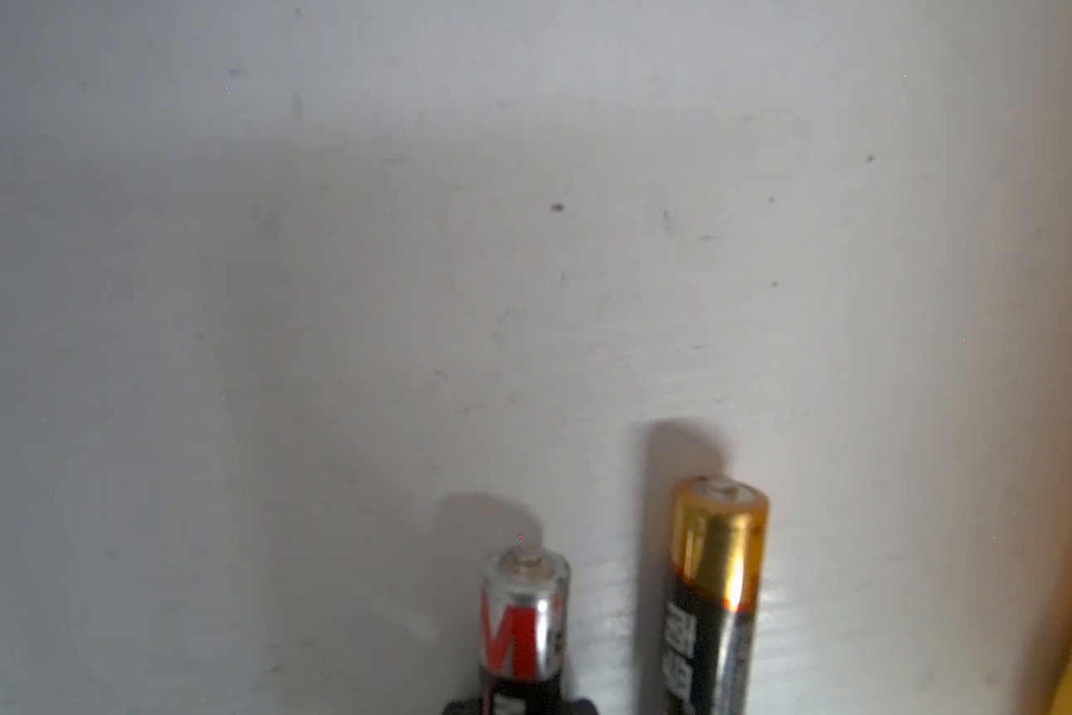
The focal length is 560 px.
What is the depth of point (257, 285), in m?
0.076
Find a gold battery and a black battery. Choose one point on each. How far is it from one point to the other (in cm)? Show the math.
Gold battery: at (710, 651), depth ~ 8.3 cm
Black battery: at (522, 635), depth ~ 7.8 cm
Difference in the image plane ~ 2.8 cm
Depth difference = 8.3 - 7.8 = 0.5 cm
Distance = sqrt(difference in the image plane**2 + depth difference**2) = sqrt(2.8**2 + 0.5**2) = 2.8 cm
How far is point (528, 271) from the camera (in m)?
0.079
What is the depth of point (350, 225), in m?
0.076
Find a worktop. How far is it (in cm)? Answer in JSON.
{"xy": [167, 352], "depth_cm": 7.7}
